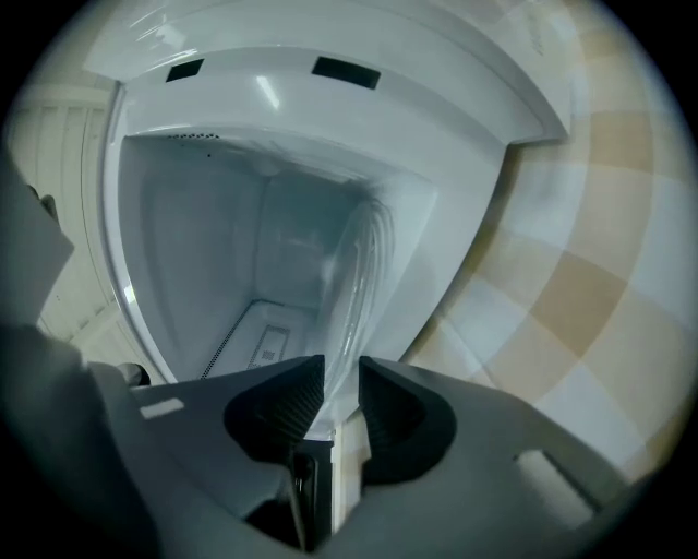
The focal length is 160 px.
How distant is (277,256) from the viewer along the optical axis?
0.995 ft

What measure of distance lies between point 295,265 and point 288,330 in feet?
0.48

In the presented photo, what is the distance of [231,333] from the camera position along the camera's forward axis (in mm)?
264

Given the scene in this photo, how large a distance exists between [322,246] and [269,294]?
171 mm

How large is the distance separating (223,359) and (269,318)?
0.14 metres

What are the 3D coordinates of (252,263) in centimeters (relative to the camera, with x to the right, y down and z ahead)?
(-17.3, -2.7, 27.8)

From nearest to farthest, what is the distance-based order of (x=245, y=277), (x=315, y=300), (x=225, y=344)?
1. (x=225, y=344)
2. (x=245, y=277)
3. (x=315, y=300)

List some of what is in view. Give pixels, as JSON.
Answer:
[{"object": "clear glass turntable plate", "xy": [357, 273]}]

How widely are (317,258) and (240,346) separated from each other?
22.4cm

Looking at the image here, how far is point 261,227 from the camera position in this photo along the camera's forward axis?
24.7cm

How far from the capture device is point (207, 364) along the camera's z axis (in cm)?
18.6

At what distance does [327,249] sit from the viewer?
311 mm

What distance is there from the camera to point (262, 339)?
304mm

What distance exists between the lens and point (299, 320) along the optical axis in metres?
0.37

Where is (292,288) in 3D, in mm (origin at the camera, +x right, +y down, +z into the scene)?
(-120, 23, 355)

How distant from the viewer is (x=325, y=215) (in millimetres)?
273

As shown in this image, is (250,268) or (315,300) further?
(315,300)

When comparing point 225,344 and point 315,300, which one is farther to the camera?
point 315,300
